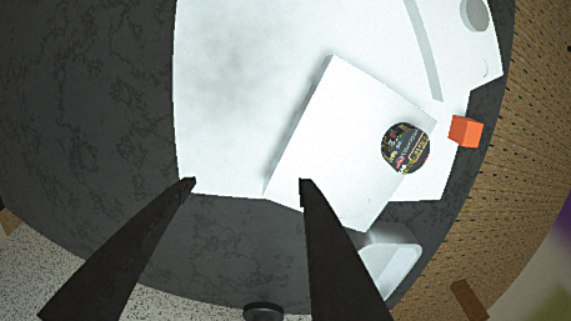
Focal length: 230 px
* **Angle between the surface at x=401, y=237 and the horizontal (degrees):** 88
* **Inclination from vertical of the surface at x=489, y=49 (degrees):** 90
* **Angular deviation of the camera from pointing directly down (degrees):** 24
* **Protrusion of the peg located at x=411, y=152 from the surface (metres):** 0.025
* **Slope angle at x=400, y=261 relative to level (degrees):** 89
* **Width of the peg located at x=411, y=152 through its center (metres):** 0.053
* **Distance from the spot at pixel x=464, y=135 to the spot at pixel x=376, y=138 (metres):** 0.141
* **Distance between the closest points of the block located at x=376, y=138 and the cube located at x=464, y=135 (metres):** 0.059
